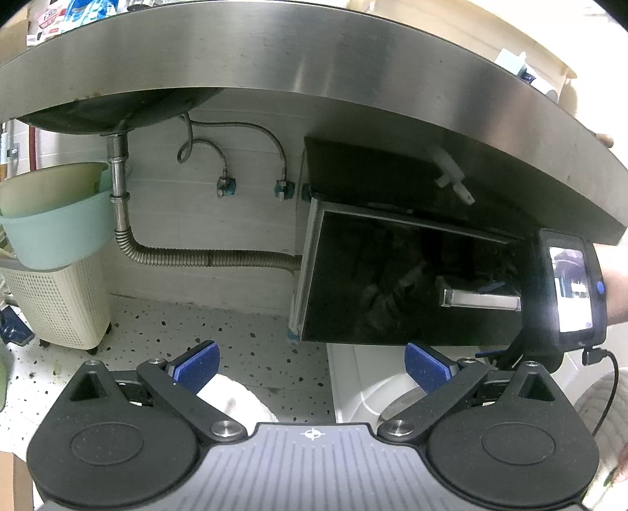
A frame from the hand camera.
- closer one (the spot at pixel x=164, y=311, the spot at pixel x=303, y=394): The spot at pixel x=303, y=394
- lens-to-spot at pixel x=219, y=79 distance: 17.1 centimetres
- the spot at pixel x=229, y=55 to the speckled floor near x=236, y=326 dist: 85.6 centimetres
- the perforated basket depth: 54.8 centimetres
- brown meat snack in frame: No
